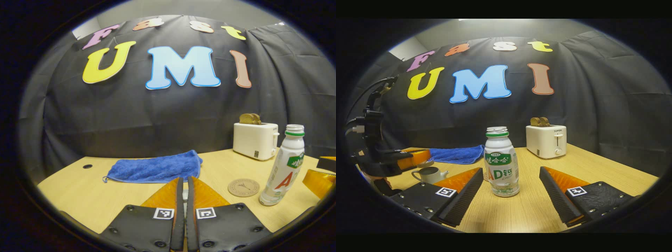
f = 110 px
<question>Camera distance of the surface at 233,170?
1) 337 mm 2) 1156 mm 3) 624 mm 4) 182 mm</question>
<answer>1)</answer>
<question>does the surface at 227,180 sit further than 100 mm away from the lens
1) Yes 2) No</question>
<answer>1)</answer>
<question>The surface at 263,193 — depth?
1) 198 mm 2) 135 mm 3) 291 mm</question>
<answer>2)</answer>
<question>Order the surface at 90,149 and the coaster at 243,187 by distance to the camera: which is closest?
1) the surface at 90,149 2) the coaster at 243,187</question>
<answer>2)</answer>
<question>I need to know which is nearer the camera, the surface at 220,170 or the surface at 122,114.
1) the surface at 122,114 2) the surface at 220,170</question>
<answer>2)</answer>
